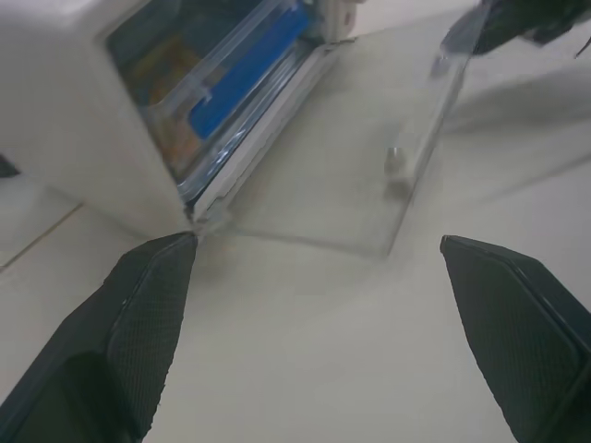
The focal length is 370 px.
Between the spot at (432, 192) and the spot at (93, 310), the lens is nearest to the spot at (93, 310).
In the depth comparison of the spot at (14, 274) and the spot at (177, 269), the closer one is the spot at (177, 269).
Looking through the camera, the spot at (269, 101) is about 33 cm away.
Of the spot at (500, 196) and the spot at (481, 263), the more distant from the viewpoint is the spot at (500, 196).
